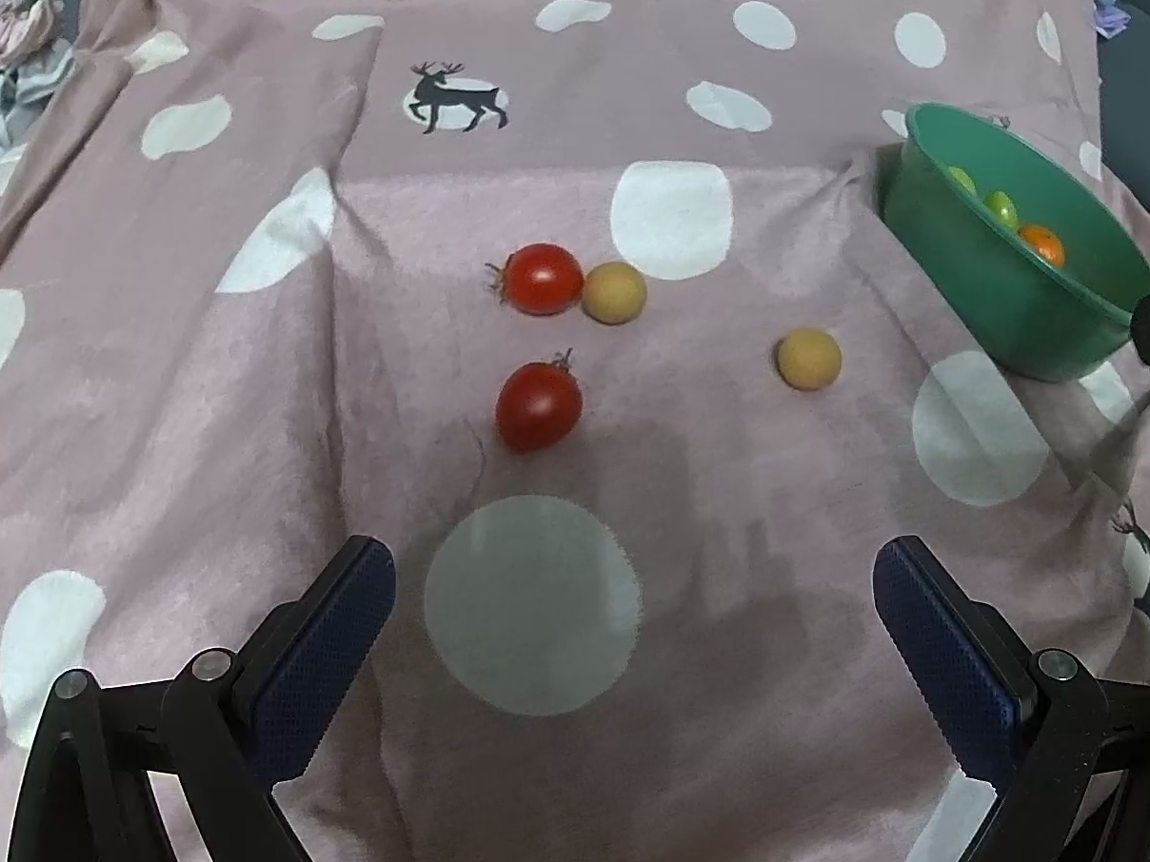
Would a 0.01 m slot accommodate the yellow fruit located at (612, 290) widthwise?
A: No
B: Yes
A
Calculate the distance from the yellow fruit located at (612, 290) to the green bowl located at (1046, 324).
A: 0.118 m
B: 0.216 m
C: 0.397 m
B
Find the depth of the yellow fruit located at (612, 290).
A: 0.234 m
B: 0.135 m
A
How far from the camera would you say the green bowl is?
A: 0.383 m
B: 0.153 m
C: 0.607 m
D: 0.242 m
D
